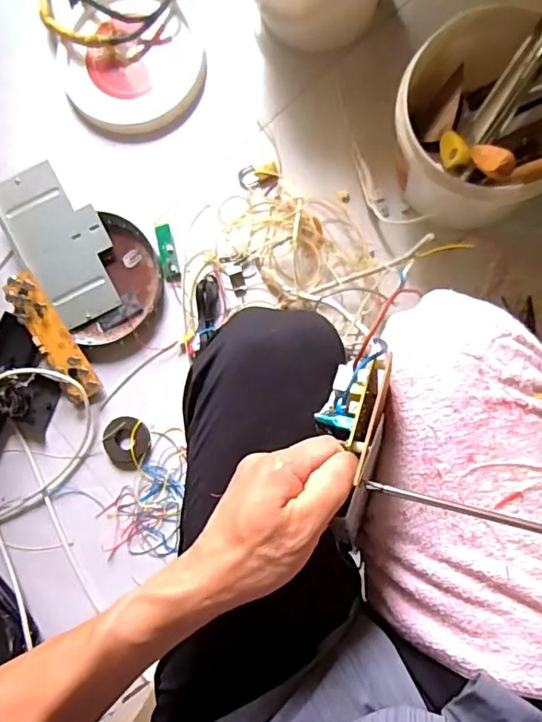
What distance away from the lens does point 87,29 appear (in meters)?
0.878

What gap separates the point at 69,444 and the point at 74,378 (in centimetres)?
10.1

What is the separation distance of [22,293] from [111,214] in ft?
0.585

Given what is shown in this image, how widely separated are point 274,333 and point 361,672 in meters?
0.252

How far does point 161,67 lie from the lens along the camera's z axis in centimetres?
88.7

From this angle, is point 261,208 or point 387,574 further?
point 261,208

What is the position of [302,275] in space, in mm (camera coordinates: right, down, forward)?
(45, -122, 820)

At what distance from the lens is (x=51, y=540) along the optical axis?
79.8 cm

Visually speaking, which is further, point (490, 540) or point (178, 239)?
point (178, 239)

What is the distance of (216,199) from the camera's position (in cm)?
85.3

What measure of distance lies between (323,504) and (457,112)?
0.607 meters

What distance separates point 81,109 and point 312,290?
452 millimetres

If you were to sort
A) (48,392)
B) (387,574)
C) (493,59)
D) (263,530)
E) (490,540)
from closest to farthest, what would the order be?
(263,530), (490,540), (387,574), (493,59), (48,392)

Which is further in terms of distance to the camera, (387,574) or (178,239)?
(178,239)

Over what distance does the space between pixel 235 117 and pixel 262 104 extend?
0.163ft

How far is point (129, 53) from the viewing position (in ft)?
2.902

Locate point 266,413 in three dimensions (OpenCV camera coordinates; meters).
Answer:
(-0.003, 0.041, 0.398)

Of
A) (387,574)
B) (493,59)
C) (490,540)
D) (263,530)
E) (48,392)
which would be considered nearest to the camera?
(263,530)

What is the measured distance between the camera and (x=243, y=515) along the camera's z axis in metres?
0.306

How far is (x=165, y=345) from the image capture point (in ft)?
2.724

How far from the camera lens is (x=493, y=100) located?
2.292 ft

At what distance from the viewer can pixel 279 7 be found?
81.0cm

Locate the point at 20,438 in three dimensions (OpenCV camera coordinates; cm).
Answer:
(-38.6, 12.3, 82.2)
